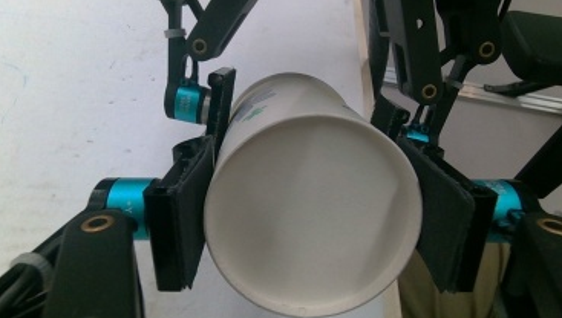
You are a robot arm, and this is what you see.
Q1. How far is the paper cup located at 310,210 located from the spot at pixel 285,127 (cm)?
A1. I get 2.1 centimeters.

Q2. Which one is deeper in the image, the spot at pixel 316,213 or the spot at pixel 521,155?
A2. The spot at pixel 521,155 is further away.

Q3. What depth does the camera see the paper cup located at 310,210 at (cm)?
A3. It's roughly 8.2 centimeters from the lens.

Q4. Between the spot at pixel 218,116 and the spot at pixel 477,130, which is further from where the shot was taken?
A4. The spot at pixel 477,130 is further.

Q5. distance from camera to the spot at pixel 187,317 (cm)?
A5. 20.0 centimeters from the camera.

